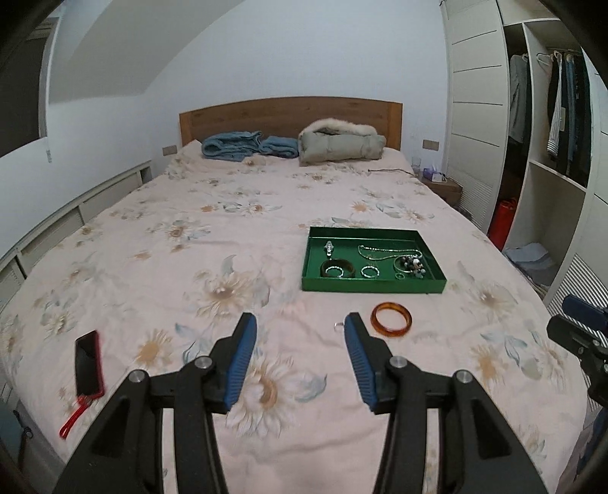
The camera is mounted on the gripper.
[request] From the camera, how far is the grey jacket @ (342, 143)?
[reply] Roughly 1287 mm.
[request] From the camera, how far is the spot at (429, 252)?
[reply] Roughly 503 mm.
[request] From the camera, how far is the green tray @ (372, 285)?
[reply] Roughly 434 mm.
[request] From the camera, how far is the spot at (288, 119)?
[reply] Roughly 1614 mm.
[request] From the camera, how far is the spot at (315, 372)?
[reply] Roughly 305 mm.
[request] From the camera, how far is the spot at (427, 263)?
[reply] Roughly 509 mm.
